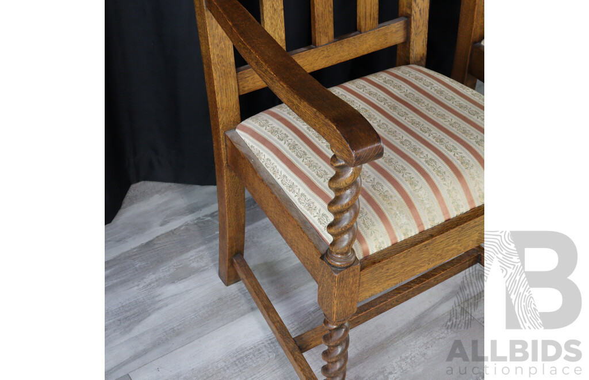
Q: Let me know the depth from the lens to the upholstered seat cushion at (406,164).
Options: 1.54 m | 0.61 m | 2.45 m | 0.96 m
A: 1.54 m
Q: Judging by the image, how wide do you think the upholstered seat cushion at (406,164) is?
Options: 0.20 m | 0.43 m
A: 0.43 m
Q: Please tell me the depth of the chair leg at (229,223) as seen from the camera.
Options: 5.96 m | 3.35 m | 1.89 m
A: 1.89 m
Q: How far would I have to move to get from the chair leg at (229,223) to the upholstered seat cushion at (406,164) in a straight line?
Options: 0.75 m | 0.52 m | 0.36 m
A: 0.52 m
